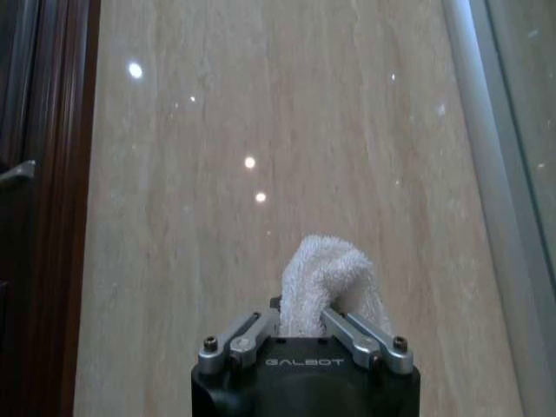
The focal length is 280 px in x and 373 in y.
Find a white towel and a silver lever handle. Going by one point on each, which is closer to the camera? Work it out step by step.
White towel: at (327, 273), depth ≈ 17.0 cm
Silver lever handle: at (23, 171), depth ≈ 40.5 cm
Compare the depths: 17.0 < 40.5
Answer: white towel
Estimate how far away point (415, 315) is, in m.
0.304
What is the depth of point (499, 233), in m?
0.296
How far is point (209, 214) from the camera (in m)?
0.339
